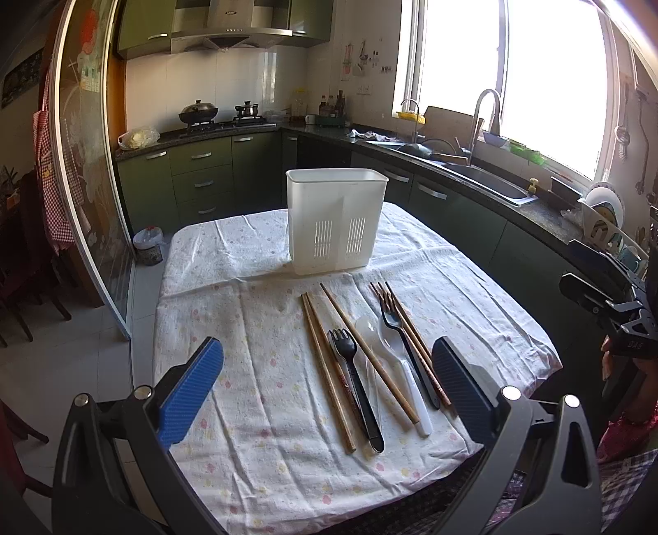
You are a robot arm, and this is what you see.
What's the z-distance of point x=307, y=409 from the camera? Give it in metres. approx. 0.235 metres
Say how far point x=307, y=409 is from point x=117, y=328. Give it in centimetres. approx. 143.7 centimetres
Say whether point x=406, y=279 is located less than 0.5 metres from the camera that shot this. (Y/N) Y
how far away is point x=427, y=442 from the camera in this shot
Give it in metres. approx. 0.205 metres
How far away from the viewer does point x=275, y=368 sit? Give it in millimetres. approx. 273 millimetres
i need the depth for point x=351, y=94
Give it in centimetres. approx. 172.8 centimetres
